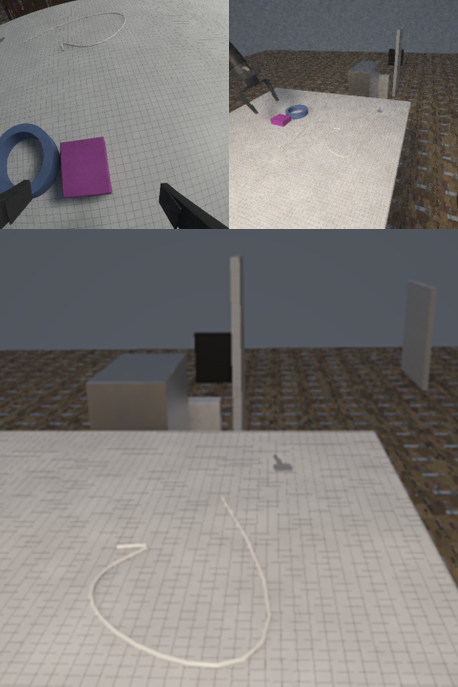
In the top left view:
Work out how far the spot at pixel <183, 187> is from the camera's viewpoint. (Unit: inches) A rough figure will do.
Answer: Around 7 inches.
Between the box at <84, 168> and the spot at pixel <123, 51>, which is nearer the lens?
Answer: the box at <84, 168>
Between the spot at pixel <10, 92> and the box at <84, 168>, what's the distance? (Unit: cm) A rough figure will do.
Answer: My estimate is 21 centimetres.
